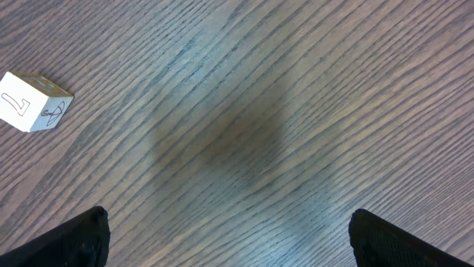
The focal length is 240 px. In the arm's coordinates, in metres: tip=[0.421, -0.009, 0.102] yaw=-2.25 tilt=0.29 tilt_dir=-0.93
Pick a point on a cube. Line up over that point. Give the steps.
Cube: at (35, 101)
Going straight down, the gripper lands at: (225, 155)
Gap right in the image ~ -0.129 m
Gap up in the image ~ 0.045 m
Image right, in the arm's axes = (cos(yaw), sin(yaw)) = (cos(-2.25), sin(-2.25)) = (-0.628, -0.778)
Image up, in the arm's axes = (-sin(yaw), cos(yaw)) = (0.778, -0.628)
Move = gap right * image right + gap up * image up = -0.129 * (-0.628, -0.778) + 0.045 * (0.778, -0.628) = (0.116, 0.072) m
Target = tip + move = (0.421, -0.009) + (0.116, 0.072) = (0.537, 0.063) m
Distance to move = sqrt(0.116**2 + 0.072**2) = 0.137 m
Lined up to begin with (within 0.02 m)? 0.137 >= 0.02, so no
